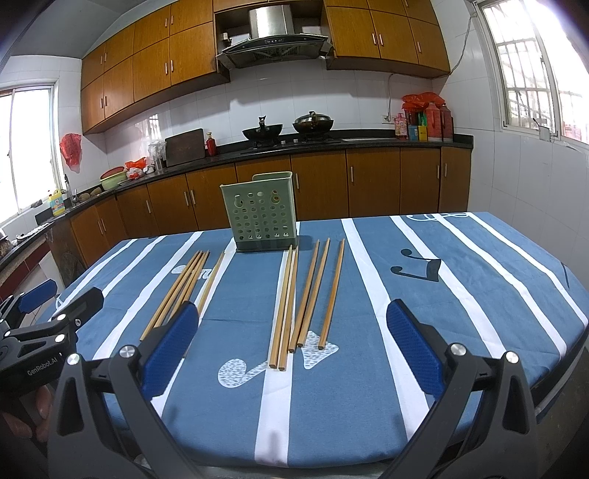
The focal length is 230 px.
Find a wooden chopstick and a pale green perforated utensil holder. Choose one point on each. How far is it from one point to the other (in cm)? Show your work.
Wooden chopstick: at (340, 257), depth ≈ 39.7 cm
Pale green perforated utensil holder: at (260, 205), depth ≈ 41.3 cm
Offset in the image plane ≈ 17.2 cm
Depth offset = 41.3 - 39.7 = 1.6 cm
Total distance = √(offset in the image plane² + depth offset²) = √(17.2² + 1.6²) = 17.3 cm
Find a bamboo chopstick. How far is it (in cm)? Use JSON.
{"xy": [313, 260], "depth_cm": 39.7}
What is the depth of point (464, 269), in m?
0.310
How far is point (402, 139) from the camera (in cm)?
177.6
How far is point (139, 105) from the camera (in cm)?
145.7
